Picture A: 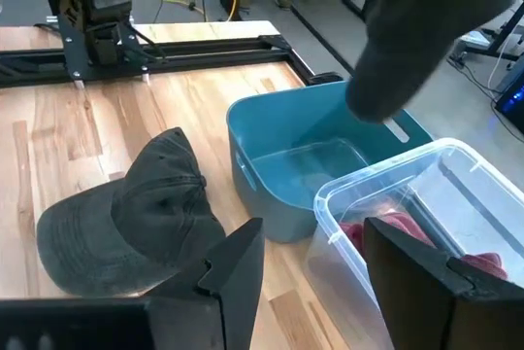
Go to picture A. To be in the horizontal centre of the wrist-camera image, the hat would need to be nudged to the right.
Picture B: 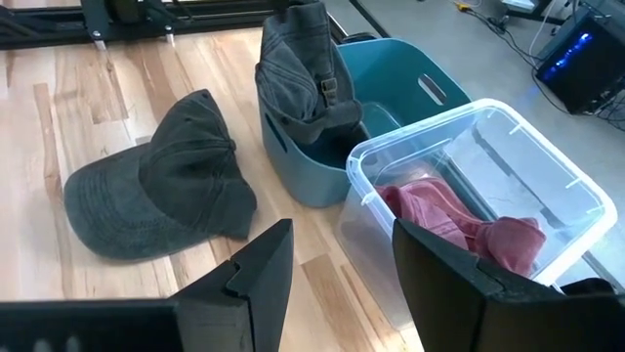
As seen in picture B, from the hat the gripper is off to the right.
